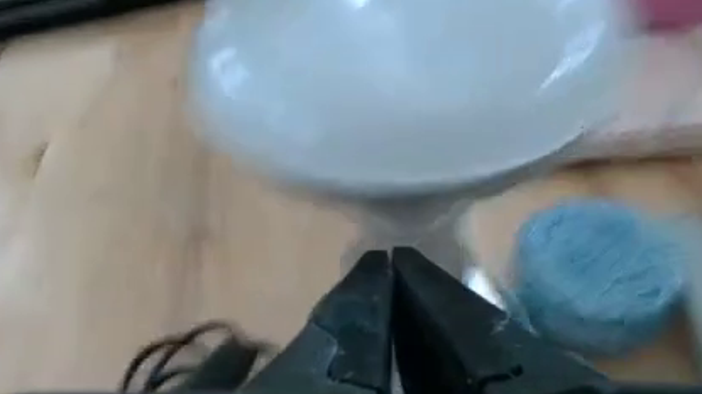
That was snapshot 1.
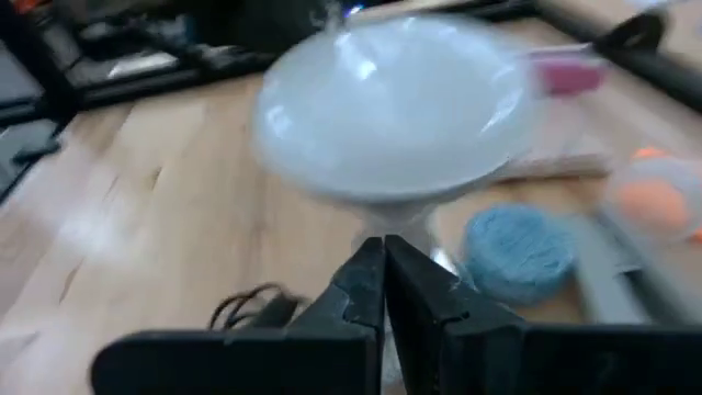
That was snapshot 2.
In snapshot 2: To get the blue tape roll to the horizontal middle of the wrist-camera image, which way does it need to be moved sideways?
left
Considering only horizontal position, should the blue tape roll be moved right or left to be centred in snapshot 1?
left
